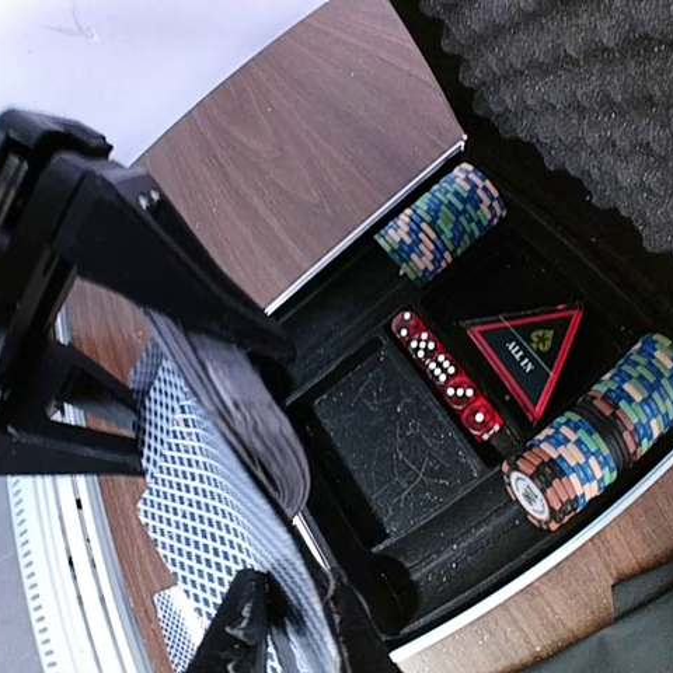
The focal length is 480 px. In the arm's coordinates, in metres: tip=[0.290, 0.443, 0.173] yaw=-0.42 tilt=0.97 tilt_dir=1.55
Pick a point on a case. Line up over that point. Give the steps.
Case: at (419, 522)
Spot straight below the gripper: (289, 589)
Gap right in the image ≈ -0.005 m, ignoring height (the point only appears right of the landing spot because of the viewpoint)
Gap up in the image ≈ 0.019 m
Image right, in the arm's axes = (cos(yaw), sin(yaw)) = (cos(-0.42), sin(-0.42)) = (0.913, -0.408)
Image up, in the arm's axes = (-sin(yaw), cos(yaw)) = (0.408, 0.913)
Move = gap right × image right + gap up × image up = -0.005 × (0.913, -0.408) + 0.019 × (0.408, 0.913) = (0.003, 0.019) m
Goal = tip + move = (0.290, 0.443) + (0.003, 0.019) = (0.293, 0.462) m
Length of the move = √(0.003² + 0.019²) = 0.019 m
Lined up to begin with (within 0.02 m)? 0.019 < 0.02, so yes
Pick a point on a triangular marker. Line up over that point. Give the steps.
Triangular marker: at (525, 347)
Spot straight below the gripper: (289, 589)
Gap right in the image ≈ 0.059 m
Gap up in the image ≈ 0.098 m
Image right, in the arm's axes = (cos(yaw), sin(yaw)) = (cos(-0.42), sin(-0.42)) = (0.913, -0.408)
Image up, in the arm's axes = (-sin(yaw), cos(yaw)) = (0.408, 0.913)
Move = gap right × image right + gap up × image up = 0.059 × (0.913, -0.408) + 0.098 × (0.408, 0.913) = (0.094, 0.065) m
Goal = tip + move = (0.290, 0.443) + (0.094, 0.065) = (0.384, 0.508) m
Length of the move = √(0.094² + 0.065²) = 0.114 m
Lined up to begin with (within 0.02 m)? 0.114 ≥ 0.02, so no
